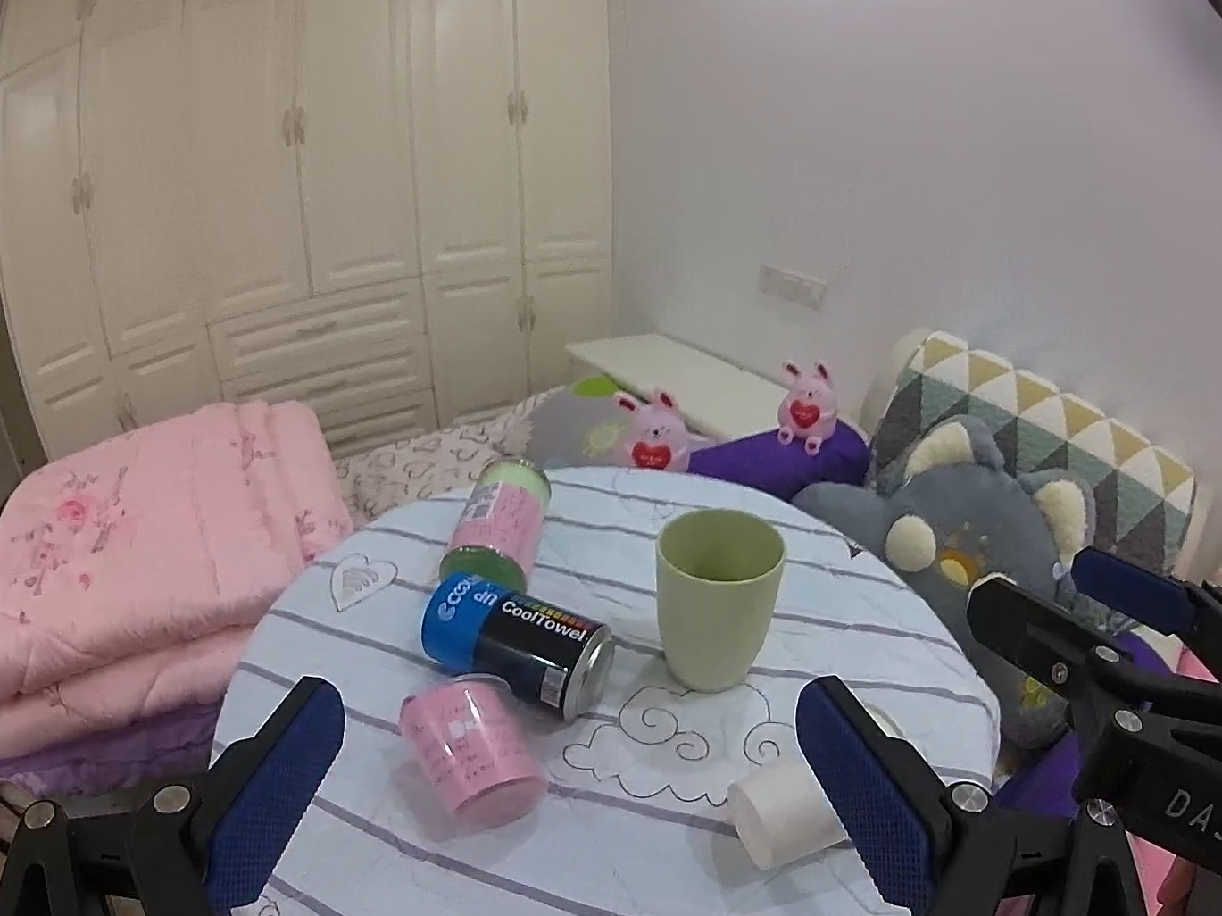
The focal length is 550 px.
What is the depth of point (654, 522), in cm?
50.2
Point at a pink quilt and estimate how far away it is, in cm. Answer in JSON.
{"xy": [124, 578], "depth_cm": 66.5}
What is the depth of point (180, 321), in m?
1.424
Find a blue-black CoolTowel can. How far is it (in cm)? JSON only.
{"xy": [551, 654], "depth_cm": 30.5}
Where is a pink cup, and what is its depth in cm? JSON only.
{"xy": [467, 739], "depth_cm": 25.5}
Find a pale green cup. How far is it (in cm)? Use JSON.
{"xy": [719, 558], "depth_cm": 35.2}
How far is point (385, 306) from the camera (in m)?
1.763
